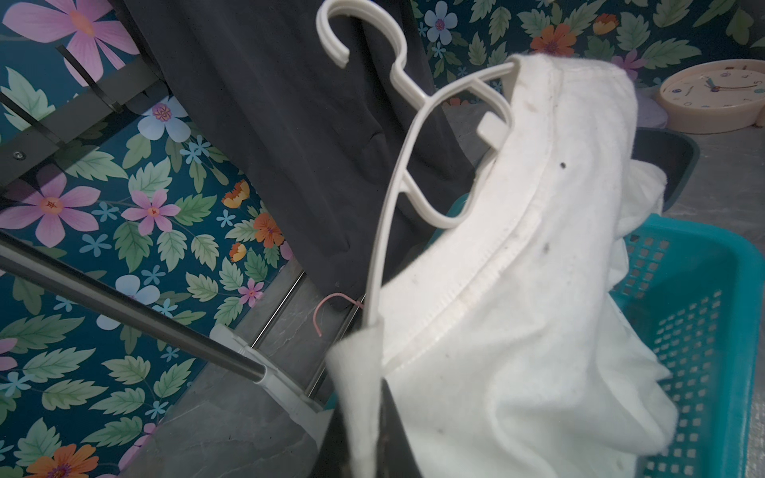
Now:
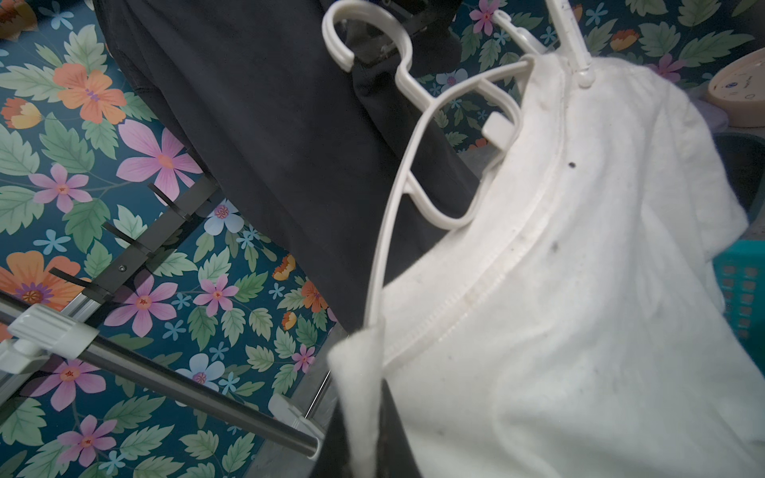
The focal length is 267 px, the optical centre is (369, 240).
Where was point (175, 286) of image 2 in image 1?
[96, 192]
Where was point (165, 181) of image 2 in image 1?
[82, 52]
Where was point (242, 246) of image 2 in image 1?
[186, 160]
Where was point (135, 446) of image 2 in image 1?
[43, 368]
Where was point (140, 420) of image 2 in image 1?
[50, 341]
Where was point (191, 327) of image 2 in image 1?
[118, 244]
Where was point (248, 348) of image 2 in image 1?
[188, 275]
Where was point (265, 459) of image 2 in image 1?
[203, 385]
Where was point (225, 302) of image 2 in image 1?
[163, 222]
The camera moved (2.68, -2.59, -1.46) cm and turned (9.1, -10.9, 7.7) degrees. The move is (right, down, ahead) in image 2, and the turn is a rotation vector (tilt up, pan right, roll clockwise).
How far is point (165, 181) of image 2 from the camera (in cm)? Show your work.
In image 1: (82, 52)
Lens distortion: small, but non-square pixels can throw off triangulation
Estimated depth ≈ 45.9 cm
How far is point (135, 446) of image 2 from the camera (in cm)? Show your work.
In image 1: (43, 368)
Lens distortion: small, but non-square pixels can throw off triangulation
Estimated depth ≈ 44.4 cm
